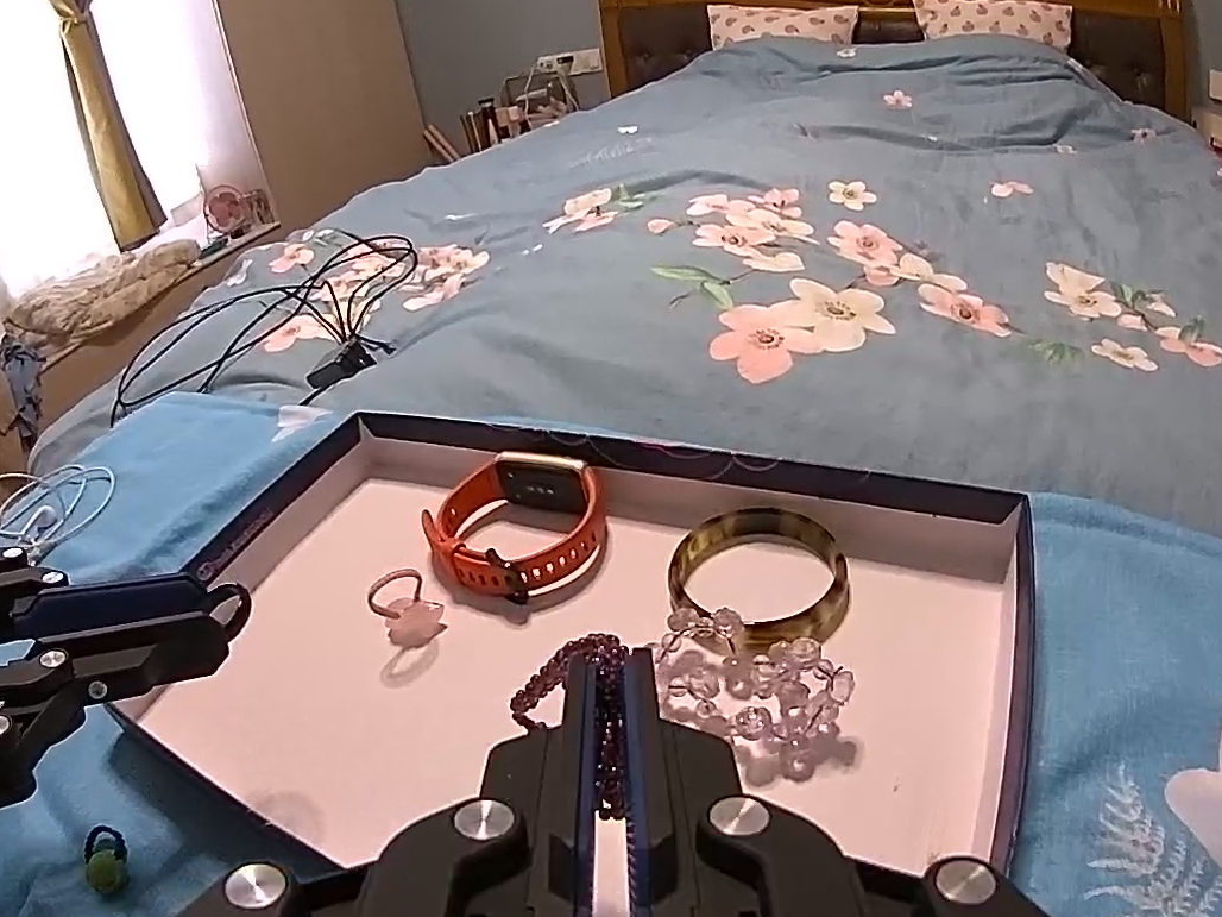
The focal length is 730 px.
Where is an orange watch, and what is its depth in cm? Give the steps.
Position in the image: (541, 483)
Edges: (441, 572), (597, 478)
Size in the image = √((597 - 441)² + (572 - 478)²) = 182 px
Actual size ≈ 6.9 cm
Depth = focal length · actual size / size in the image = 730 · 6.9 / 182 = 27.7 cm
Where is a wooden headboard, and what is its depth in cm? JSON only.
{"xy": [654, 11], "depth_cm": 190.1}
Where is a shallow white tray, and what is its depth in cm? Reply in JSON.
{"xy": [337, 735], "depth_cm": 22.7}
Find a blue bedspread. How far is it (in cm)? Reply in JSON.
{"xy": [951, 263], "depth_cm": 65.8}
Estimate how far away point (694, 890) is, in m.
0.07
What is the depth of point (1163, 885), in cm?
13.0
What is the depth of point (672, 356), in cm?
50.5
